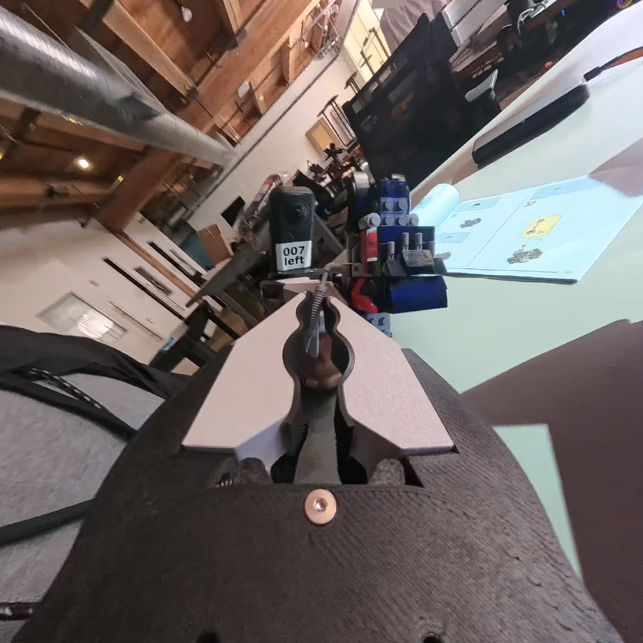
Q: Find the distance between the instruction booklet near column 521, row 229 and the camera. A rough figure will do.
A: Around 10 in.
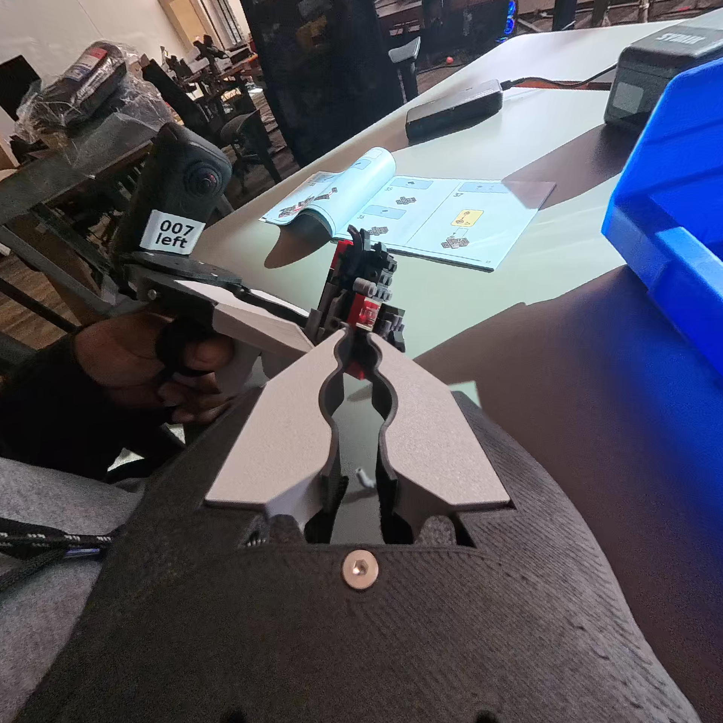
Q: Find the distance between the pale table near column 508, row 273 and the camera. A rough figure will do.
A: Around 10 in.
